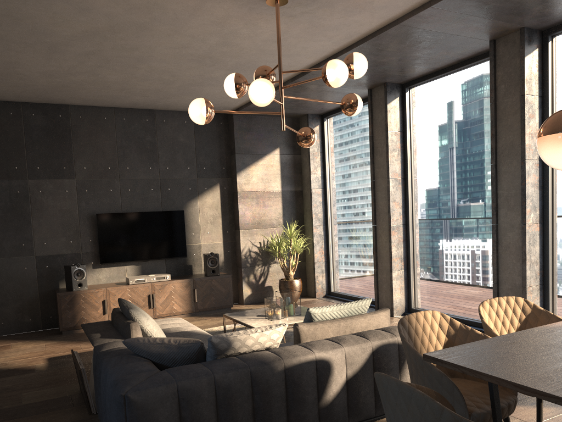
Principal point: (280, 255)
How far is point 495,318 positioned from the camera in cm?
292

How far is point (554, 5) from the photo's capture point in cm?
399

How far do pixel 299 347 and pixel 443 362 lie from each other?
3.61 feet

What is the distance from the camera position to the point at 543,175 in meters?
4.66

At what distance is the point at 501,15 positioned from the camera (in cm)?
413

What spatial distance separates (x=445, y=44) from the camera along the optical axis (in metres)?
4.80

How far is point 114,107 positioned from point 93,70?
1723 millimetres

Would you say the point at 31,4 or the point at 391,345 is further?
the point at 31,4

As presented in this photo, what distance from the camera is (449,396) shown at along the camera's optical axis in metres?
2.23

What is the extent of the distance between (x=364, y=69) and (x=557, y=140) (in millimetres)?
2103

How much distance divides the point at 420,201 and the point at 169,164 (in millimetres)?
3711

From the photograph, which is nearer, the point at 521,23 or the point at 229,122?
the point at 521,23

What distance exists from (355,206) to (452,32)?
3.23 m

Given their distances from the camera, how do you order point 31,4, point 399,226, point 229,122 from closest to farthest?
point 31,4 < point 399,226 < point 229,122

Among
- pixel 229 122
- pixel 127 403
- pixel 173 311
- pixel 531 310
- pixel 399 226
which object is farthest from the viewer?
pixel 229 122

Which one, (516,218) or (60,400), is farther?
(516,218)

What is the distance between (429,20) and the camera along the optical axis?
4.16m

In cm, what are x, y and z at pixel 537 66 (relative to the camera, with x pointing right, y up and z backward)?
(240, 177, -454)

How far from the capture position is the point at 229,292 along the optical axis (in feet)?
24.0

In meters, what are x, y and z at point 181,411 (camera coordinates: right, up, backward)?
(-0.51, -0.80, -2.49)

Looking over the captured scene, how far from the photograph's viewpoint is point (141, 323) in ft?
11.9

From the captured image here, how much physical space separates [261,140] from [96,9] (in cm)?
421

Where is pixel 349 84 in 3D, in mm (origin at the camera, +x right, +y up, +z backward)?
(875, 2165, -6158)
